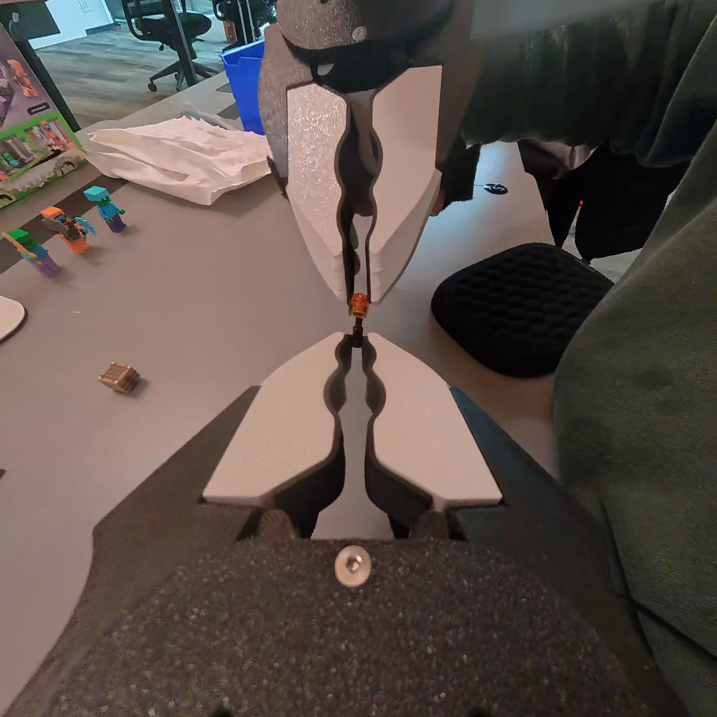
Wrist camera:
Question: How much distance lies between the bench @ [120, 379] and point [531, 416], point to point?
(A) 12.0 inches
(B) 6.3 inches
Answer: A

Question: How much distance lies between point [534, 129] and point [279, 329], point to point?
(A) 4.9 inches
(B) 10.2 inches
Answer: B

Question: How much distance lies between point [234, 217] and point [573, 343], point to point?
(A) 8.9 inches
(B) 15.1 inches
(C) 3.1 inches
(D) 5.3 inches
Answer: B

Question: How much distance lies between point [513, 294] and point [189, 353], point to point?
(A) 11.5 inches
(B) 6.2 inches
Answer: A

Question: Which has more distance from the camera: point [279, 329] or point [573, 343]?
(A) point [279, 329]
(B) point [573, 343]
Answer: A

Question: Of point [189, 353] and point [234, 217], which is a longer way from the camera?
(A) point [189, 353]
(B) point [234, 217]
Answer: B

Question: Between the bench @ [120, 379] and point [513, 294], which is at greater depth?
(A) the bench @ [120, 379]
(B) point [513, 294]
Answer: B

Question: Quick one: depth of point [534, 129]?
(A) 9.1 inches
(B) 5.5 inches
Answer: A

